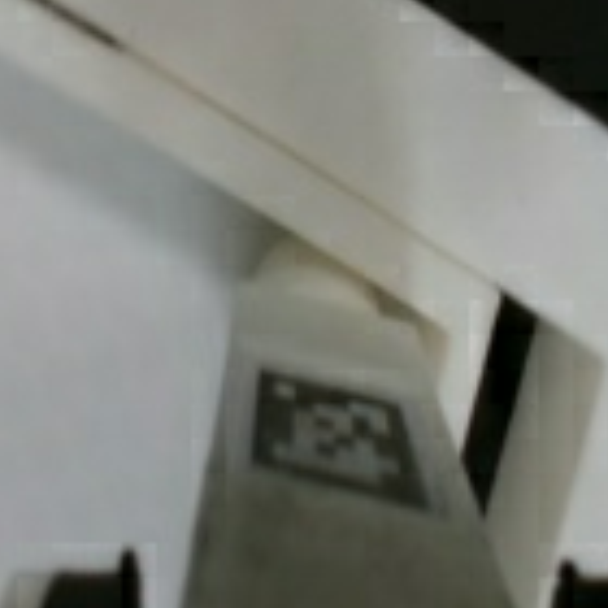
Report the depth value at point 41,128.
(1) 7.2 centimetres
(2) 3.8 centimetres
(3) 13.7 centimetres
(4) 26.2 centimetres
(3) 13.7 centimetres
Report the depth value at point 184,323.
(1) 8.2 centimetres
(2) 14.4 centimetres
(2) 14.4 centimetres
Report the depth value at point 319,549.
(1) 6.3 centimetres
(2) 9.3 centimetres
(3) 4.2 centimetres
(1) 6.3 centimetres
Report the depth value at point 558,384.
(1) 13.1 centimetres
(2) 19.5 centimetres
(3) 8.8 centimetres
(1) 13.1 centimetres
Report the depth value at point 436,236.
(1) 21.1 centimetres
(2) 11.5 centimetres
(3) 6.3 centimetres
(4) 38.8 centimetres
(2) 11.5 centimetres
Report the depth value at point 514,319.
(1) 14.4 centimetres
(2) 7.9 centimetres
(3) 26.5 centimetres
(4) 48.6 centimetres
(1) 14.4 centimetres
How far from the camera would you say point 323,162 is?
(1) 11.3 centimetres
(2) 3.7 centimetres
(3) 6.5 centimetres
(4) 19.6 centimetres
(1) 11.3 centimetres
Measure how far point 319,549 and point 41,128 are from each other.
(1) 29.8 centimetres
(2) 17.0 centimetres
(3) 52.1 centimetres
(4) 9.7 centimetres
(4) 9.7 centimetres
